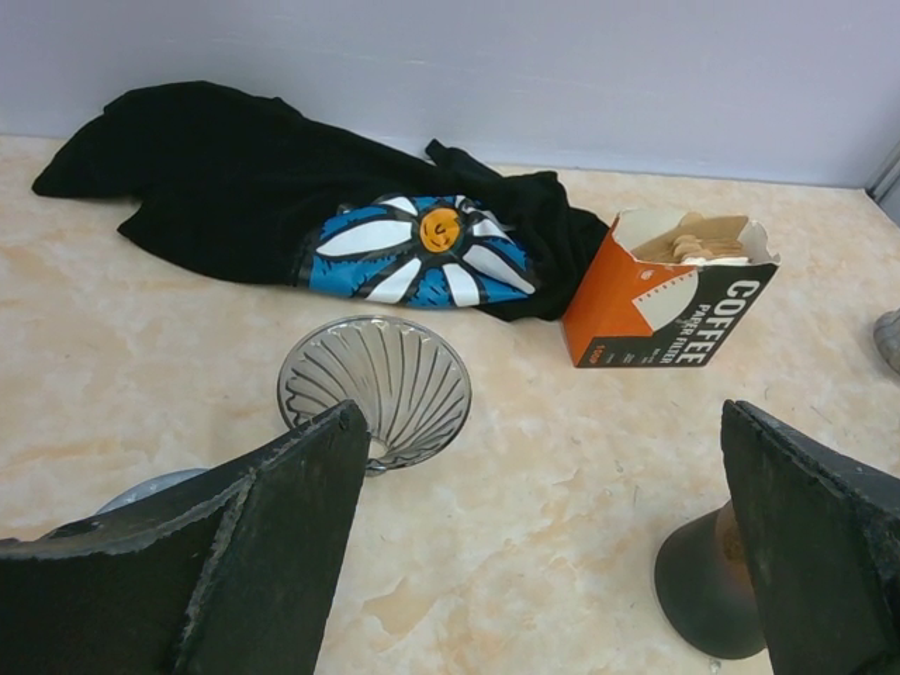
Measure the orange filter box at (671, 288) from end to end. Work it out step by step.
Actual span: about 14.6 cm
Edge pixels: (580, 288), (762, 288)
Span in the image = 762 - 580 = 182 px
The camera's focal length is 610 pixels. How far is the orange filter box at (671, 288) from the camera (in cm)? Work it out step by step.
Depth = focal length * actual span / span in the image = 610 * 14.6 / 182 = 48.9 cm
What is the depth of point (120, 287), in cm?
44.9
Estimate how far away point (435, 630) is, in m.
0.35
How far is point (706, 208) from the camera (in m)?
0.76
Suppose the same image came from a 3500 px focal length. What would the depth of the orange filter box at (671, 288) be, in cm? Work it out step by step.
Depth = focal length * actual span / span in the image = 3500 * 14.6 / 182 = 280.8 cm
